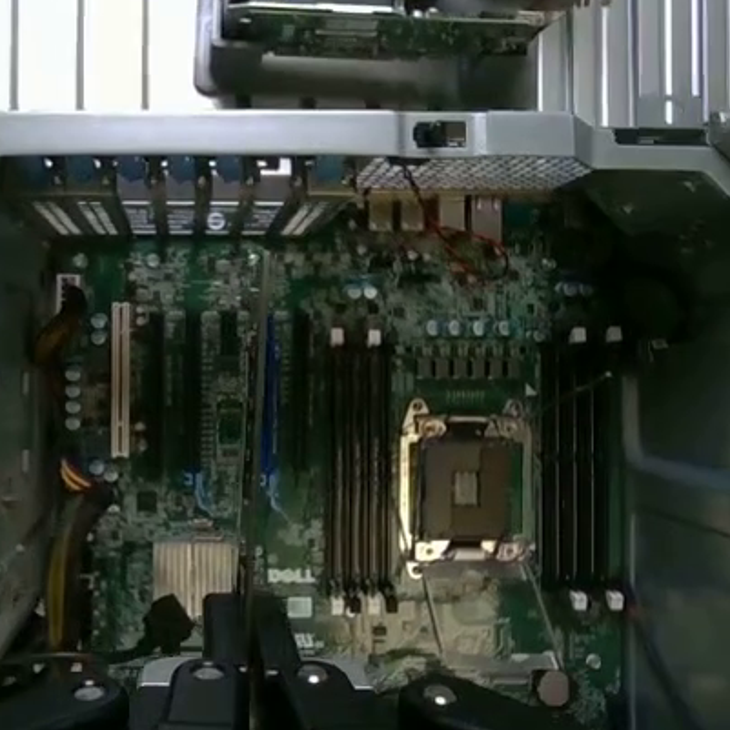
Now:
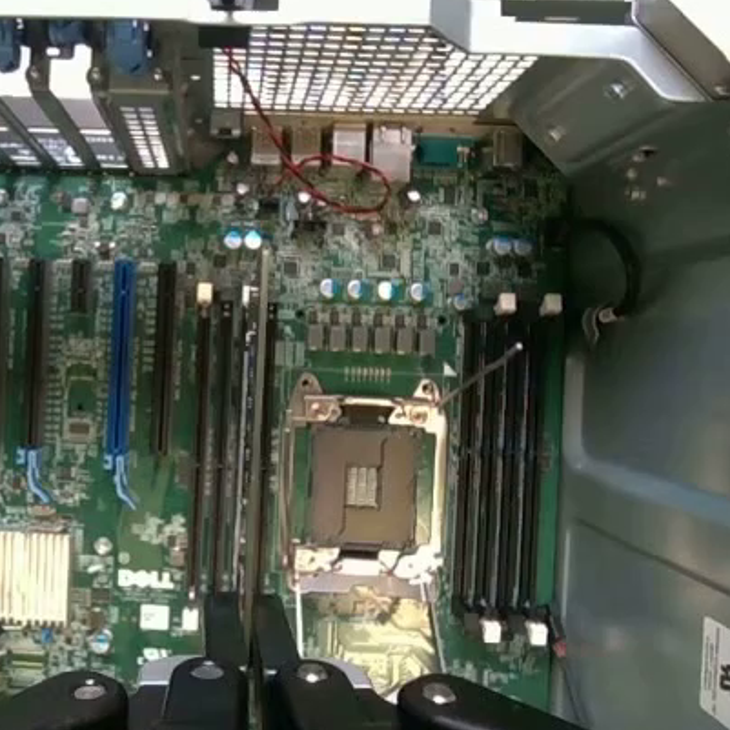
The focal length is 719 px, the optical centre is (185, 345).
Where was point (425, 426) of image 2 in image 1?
[513, 437]
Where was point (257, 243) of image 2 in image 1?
[373, 293]
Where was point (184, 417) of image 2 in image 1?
[318, 439]
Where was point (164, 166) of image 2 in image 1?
[297, 233]
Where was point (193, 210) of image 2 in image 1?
[317, 267]
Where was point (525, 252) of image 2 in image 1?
[588, 293]
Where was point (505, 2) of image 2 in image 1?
[616, 131]
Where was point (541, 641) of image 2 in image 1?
[619, 606]
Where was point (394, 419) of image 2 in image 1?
[488, 432]
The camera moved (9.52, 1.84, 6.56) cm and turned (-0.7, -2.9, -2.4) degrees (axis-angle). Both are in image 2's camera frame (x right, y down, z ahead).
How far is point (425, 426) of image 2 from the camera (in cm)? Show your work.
Same point in image 1: (513, 437)
Lens distortion: small
Corrected for the turn = (513, 437) rotated by (0.7, 2.9, 2.4) degrees = (553, 445)
Disparity in x = 553 - 425 = 128 px
Pixels from centre = 553 - 185 = 368 px
Depth = (focal length * move right - pixels from centre * move ahead) / disparity = (719 * 9.52 - 368 * 6.56) / 128 = (6844.88 - 2414.08) / 128 = 4430.8 / 128 = 34.6 cm
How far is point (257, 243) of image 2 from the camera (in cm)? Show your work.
Same point in image 1: (373, 293)
Lens distortion: small
Corrected for the turn = (373, 293) rotated by (0.7, 2.9, 2.4) degrees = (415, 292)
Disparity in x = 415 - 257 = 158 px
Pixels from centre = 415 - 185 = 230 px
Depth = (focal length * move right - pixels from centre * move ahead) / disparity = (719 * 9.52 - 230 * 6.56) / 158 = (6844.88 - 1508.8) / 158 = 5336.08 / 158 = 33.8 cm
